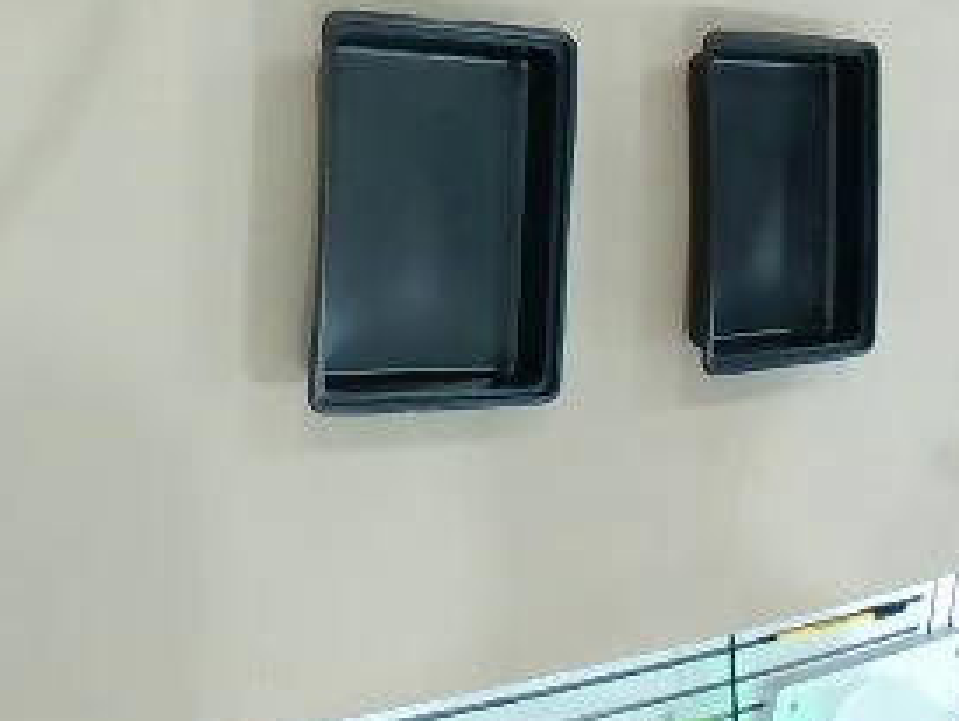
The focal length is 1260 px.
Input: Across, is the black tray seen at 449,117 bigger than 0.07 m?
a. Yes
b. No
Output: a
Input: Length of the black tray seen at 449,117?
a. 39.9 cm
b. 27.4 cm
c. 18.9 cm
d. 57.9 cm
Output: c
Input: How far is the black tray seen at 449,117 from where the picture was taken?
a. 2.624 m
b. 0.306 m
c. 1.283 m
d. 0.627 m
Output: d
